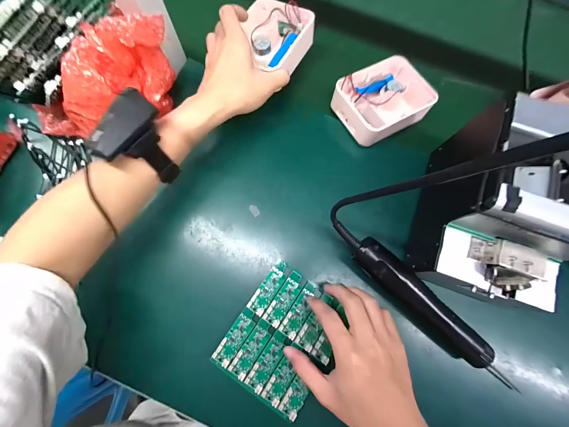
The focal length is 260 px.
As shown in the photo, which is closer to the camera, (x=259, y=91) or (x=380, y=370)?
(x=380, y=370)

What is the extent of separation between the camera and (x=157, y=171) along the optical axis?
287 millimetres

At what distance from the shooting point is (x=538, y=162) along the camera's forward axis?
25.9cm

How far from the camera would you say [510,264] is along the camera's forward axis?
24.8 cm

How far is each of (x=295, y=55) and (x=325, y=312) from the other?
1.116ft

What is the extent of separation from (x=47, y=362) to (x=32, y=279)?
0.227 ft

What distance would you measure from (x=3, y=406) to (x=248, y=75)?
35.9cm

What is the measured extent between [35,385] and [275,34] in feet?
1.57

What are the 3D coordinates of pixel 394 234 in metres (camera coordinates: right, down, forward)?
(0.152, 0.029, 0.357)

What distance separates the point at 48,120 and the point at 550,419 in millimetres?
802

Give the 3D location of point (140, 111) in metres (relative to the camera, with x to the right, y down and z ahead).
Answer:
(-0.137, -0.097, 0.246)

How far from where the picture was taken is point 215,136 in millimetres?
448

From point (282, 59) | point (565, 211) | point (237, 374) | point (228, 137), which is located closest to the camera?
point (565, 211)

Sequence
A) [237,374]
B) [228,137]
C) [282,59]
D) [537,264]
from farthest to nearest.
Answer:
[228,137] > [282,59] > [237,374] > [537,264]

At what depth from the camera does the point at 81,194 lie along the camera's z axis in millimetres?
252

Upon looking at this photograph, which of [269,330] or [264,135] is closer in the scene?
[269,330]

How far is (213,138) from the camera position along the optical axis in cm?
44.9

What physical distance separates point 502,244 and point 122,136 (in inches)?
14.93

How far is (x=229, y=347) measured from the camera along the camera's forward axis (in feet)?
1.04

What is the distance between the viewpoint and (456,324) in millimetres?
302

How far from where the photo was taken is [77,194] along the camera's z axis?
251 millimetres

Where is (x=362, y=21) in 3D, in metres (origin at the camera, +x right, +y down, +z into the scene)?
(0.143, -0.353, 0.475)
